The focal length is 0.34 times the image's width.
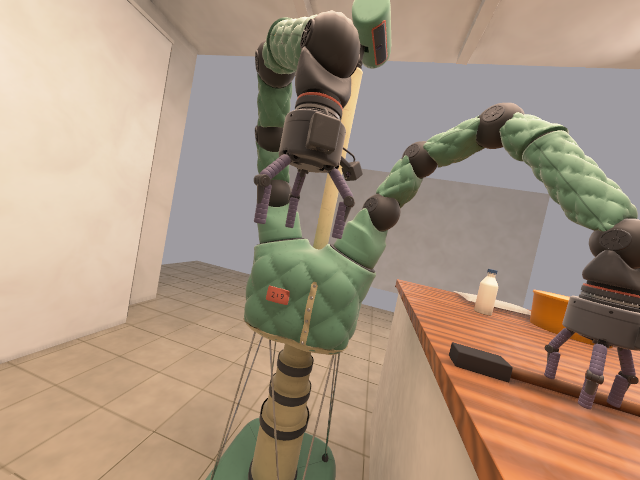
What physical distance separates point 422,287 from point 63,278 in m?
2.239

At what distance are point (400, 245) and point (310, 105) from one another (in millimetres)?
5511

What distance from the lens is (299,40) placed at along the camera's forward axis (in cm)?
32.8

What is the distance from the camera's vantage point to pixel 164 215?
8.288ft

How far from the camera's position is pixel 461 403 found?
34.5 cm

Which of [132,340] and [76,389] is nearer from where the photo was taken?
[76,389]

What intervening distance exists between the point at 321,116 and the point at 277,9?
2.278 m

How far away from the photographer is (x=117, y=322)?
77.13 inches

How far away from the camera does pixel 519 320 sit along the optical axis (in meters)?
0.962

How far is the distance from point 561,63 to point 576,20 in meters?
0.393

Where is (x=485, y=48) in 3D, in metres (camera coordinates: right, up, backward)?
(1.247, 1.443, -1.801)

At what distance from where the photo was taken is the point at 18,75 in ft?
3.951

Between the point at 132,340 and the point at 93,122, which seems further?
the point at 132,340

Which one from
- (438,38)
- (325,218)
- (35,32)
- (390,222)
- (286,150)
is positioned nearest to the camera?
(286,150)

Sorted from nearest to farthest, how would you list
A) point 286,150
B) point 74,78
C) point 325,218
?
point 286,150 < point 325,218 < point 74,78

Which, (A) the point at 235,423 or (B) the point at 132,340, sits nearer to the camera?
(A) the point at 235,423

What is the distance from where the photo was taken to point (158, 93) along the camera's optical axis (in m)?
1.901

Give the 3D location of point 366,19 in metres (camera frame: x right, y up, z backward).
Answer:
(0.139, 0.659, -0.714)

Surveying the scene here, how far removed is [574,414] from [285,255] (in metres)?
0.627

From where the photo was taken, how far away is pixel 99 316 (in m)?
1.814

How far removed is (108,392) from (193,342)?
2.114ft

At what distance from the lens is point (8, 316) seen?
1344 mm

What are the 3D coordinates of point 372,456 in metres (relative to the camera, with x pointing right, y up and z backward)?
(0.242, -0.997, -1.101)
